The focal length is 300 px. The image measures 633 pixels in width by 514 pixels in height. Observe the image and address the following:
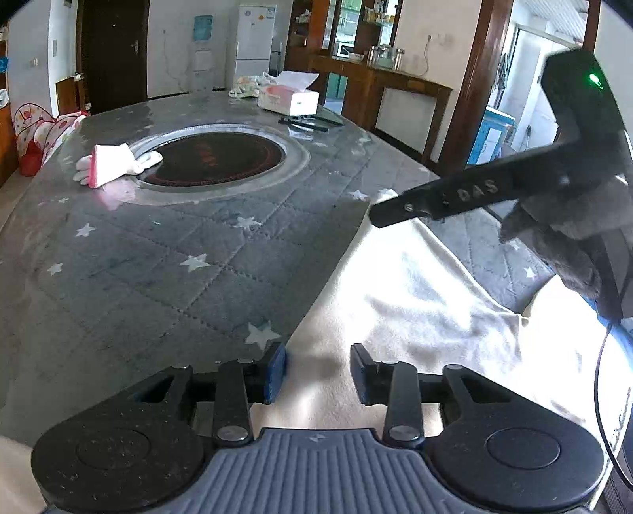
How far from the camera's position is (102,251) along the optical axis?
0.713ft

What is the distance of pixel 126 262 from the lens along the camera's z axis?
8.37 inches

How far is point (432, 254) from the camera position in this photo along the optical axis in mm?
256

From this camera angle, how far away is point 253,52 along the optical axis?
2.879 meters

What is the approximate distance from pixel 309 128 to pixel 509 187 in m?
0.478

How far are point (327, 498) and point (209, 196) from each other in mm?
314

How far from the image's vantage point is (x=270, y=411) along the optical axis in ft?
0.450

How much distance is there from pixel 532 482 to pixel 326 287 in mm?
177

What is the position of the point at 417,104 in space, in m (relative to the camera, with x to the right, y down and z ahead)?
(0.792, -1.403, 1.979)

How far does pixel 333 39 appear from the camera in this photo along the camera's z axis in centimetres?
296.0

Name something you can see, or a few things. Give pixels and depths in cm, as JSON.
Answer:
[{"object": "round dark hob", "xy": [214, 158], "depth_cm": 38.3}, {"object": "cream garment", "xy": [400, 293], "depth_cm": 20.3}, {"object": "tissue box", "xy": [289, 99], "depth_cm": 54.0}, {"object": "grey star-patterned table", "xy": [158, 257], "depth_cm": 22.3}]

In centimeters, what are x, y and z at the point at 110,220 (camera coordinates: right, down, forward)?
(-22.1, -6.1, 25.0)

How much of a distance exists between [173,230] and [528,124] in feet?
13.990

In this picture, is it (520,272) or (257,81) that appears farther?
(257,81)

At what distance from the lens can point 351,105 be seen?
2562mm

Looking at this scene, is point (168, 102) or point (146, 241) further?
point (168, 102)

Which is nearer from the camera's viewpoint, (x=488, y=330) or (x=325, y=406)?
(x=325, y=406)

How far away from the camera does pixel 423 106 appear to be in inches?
76.55
